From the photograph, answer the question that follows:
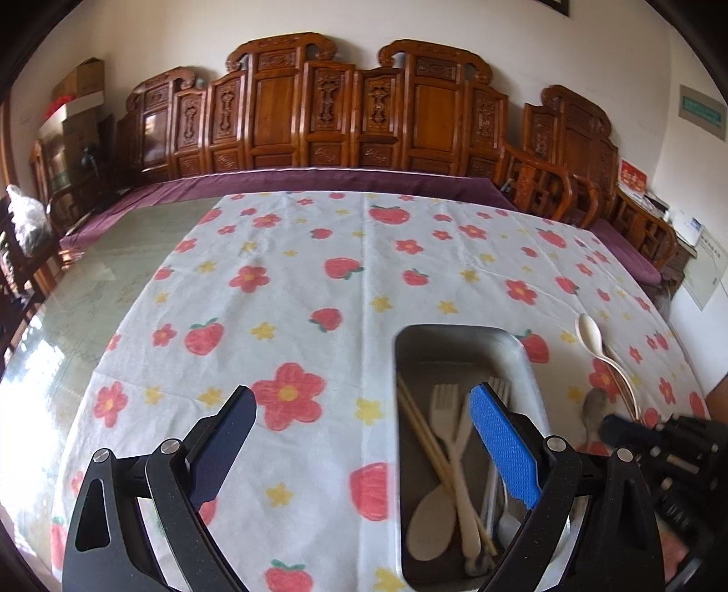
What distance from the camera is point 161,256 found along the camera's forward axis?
0.391 m

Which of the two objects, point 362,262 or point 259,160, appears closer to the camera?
point 362,262

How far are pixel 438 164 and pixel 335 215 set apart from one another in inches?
33.44

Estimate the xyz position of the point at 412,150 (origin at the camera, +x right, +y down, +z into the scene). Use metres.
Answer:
(0.210, -0.689, 1.062)

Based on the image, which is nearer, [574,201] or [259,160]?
[574,201]

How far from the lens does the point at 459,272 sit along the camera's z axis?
388 mm

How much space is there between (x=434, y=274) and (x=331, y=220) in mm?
215

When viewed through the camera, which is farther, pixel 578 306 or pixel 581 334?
pixel 578 306

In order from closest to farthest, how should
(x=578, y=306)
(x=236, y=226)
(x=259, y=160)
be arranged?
(x=578, y=306) < (x=236, y=226) < (x=259, y=160)

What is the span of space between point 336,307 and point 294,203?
1.032 ft

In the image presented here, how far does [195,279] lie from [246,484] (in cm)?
29.0

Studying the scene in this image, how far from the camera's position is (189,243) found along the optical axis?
1.362 feet

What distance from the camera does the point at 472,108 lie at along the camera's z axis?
3.069 ft

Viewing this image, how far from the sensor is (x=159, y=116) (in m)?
0.901

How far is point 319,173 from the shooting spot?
99.8 centimetres

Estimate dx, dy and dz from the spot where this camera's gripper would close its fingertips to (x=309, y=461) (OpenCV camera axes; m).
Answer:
(-0.043, 0.086, 0.066)

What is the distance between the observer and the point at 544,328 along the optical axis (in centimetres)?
31.6

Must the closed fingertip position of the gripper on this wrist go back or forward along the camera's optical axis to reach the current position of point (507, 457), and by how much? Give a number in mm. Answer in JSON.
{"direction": "back", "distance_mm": 55}

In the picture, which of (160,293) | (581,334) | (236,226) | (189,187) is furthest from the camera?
(189,187)

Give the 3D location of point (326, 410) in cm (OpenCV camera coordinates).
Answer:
(-3.3, 8.7, 23.1)

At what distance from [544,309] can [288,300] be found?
350 millimetres

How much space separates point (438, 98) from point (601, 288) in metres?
1.032

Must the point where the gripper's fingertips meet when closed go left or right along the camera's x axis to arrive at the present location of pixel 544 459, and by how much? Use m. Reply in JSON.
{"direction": "right", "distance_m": 0.055}

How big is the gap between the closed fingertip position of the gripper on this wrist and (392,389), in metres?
0.067

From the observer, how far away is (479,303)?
342 millimetres

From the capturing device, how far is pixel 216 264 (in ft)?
1.225

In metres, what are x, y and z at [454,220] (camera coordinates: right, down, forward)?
(0.180, -0.176, 0.512)
